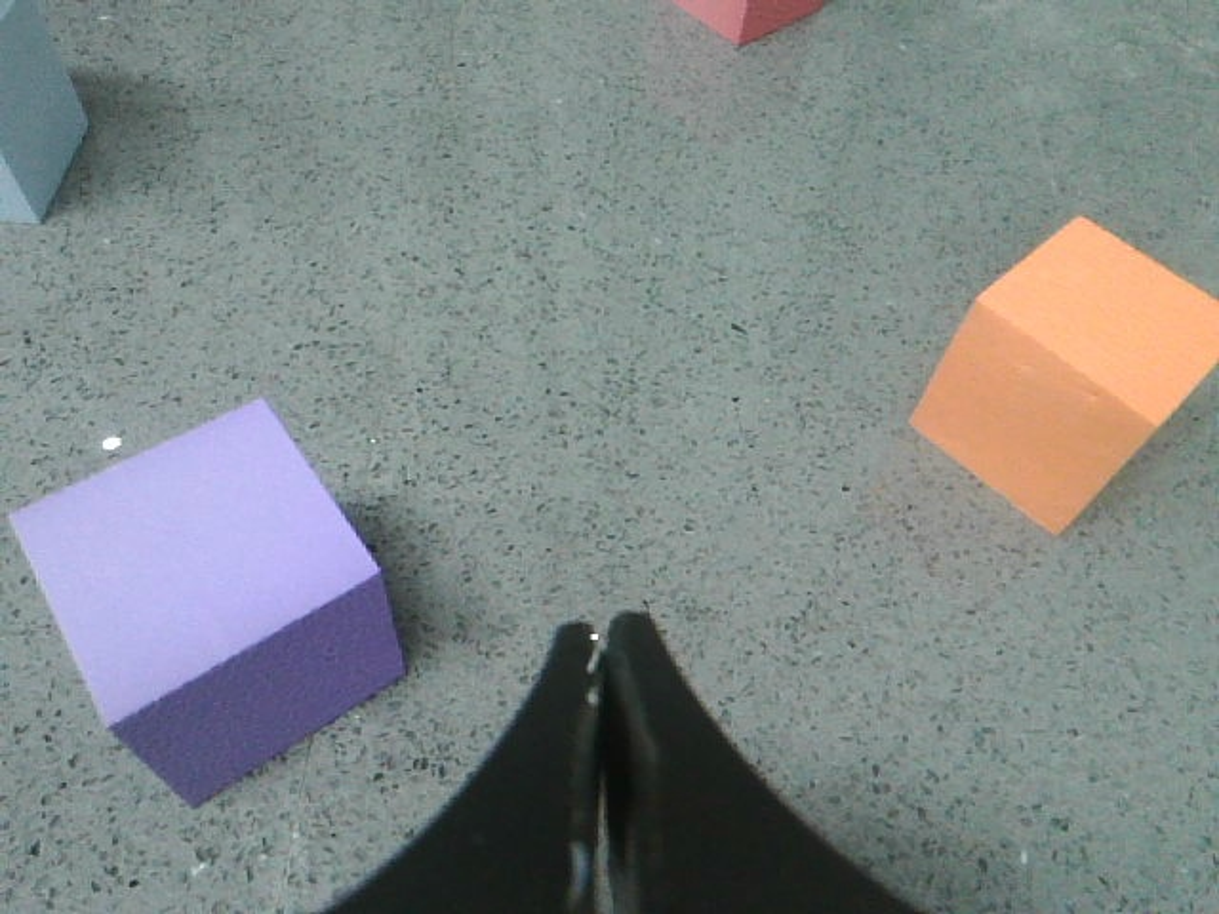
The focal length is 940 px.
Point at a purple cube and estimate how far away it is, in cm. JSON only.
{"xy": [214, 589], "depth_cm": 20.7}
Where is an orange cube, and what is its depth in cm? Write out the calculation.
Pixel: (1086, 347)
Opposite edges: (979, 297), (1152, 431)
Size in the image = √((1152 − 979)² + (431 − 297)²) = 219 px
Physical size ≈ 5.9 cm
Distance = focal length × physical size ÷ size in the image = 940 × 5.9 ÷ 219 = 25.3 cm
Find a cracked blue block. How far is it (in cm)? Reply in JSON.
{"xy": [44, 124], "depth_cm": 35.0}
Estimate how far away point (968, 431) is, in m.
0.306
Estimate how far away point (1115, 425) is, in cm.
26.4
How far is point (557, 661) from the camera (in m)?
0.100
